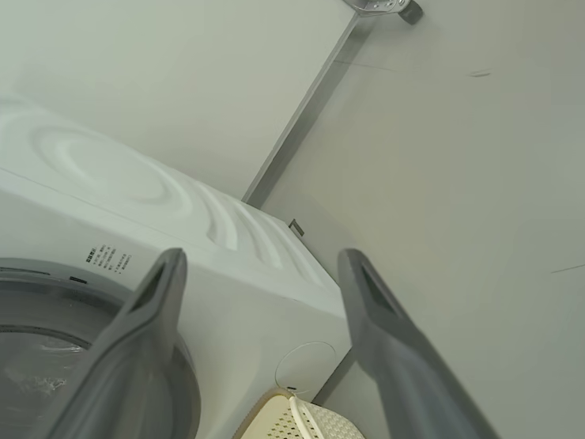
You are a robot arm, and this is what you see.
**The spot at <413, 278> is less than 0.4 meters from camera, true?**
no

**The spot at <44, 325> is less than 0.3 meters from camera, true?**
no

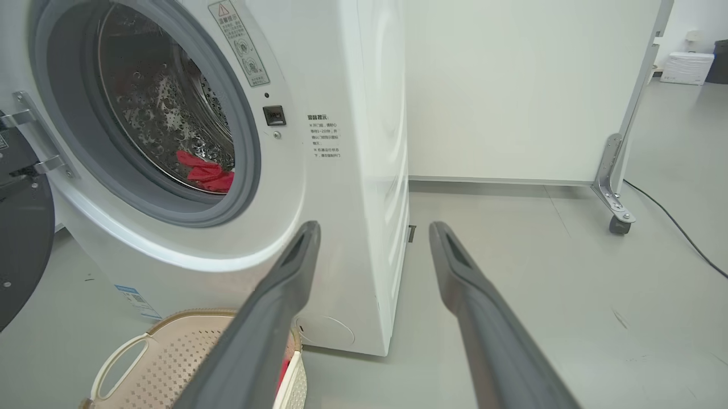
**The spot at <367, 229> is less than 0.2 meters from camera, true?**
no

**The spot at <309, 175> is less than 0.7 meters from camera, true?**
yes

